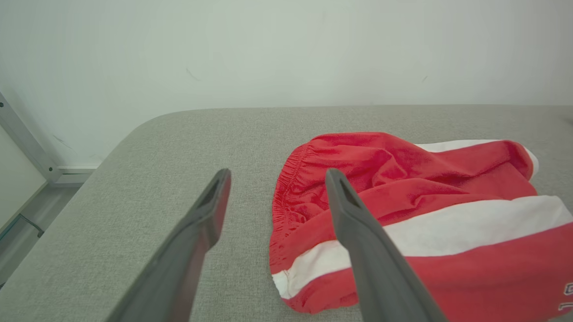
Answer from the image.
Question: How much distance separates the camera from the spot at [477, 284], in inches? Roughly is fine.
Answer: 6 in

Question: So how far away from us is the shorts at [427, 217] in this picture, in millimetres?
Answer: 180 mm

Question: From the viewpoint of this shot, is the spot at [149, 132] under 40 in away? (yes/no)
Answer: yes

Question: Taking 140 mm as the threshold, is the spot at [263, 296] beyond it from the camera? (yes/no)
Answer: yes

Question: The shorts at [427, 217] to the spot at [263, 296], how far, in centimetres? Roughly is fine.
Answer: 14 cm

